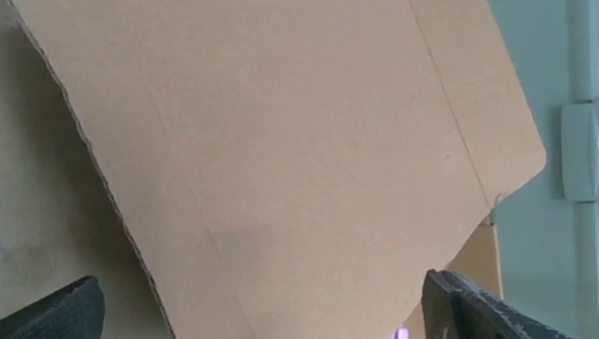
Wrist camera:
Prompt: closer one? point (416,330) / the bin seen at (596,127)
Response: point (416,330)

Prompt: Who is nearer to the camera, point (346,7) or the lid seen at (259,127)?
Response: the lid seen at (259,127)

Prompt: Need to know the nearer one: point (65,293) or point (428,258).
Response: point (65,293)

Prompt: How far away from the viewer does point (524,326) sit? Round it.
Response: 11 centimeters

Prompt: What depth would a depth sensor at the camera report for point (464,128)? Round it.
Response: 40 centimeters

Prompt: Find the distance between point (333,187) and the camera. Round it.
Response: 26 centimeters

Prompt: Tell me the distance between point (416,330) and the lid seen at (259,127). Round it.
Response: 27 centimeters

